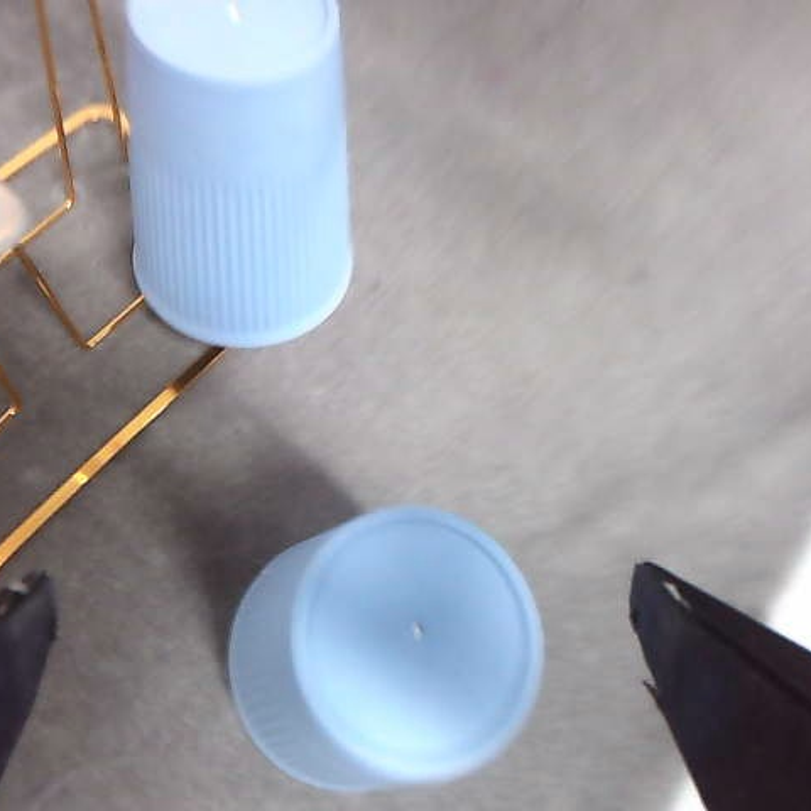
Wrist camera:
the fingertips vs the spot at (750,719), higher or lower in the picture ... higher
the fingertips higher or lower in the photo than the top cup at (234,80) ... lower
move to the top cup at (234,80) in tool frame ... left by 3.0 centimetres, then up by 8.1 centimetres, then forward by 11.6 centimetres
